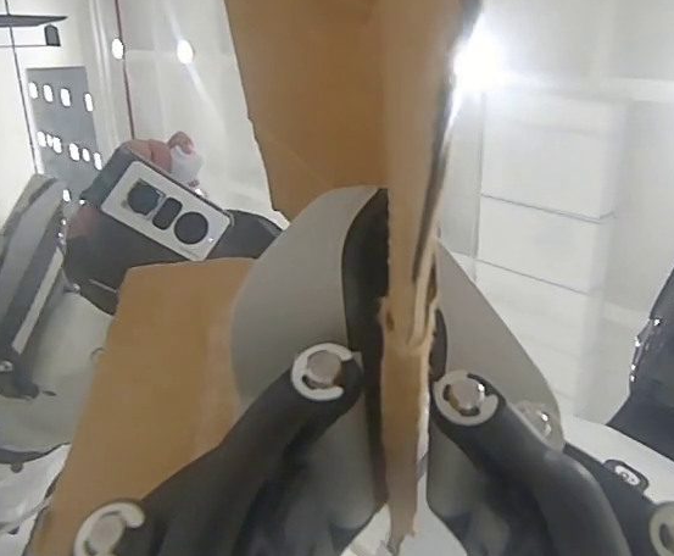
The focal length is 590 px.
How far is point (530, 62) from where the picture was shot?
17.637 feet

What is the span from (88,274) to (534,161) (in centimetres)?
577.3

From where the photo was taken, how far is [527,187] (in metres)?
5.68

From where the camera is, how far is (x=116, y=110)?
1042.7 cm

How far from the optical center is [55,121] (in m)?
8.96

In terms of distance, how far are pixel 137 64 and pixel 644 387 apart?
427.03 inches

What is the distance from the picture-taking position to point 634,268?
5.12 m

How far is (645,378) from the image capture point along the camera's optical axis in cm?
53.4

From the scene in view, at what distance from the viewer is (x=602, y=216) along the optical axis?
17.100ft

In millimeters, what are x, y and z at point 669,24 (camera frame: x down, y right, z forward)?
(-2079, 2728, 4403)

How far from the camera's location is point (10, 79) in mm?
8517

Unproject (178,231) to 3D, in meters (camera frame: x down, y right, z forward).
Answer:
(-0.024, -0.081, 0.310)

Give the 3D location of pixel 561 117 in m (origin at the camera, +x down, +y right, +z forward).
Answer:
(-1.504, 2.101, 5.239)

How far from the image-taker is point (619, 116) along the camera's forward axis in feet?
15.93
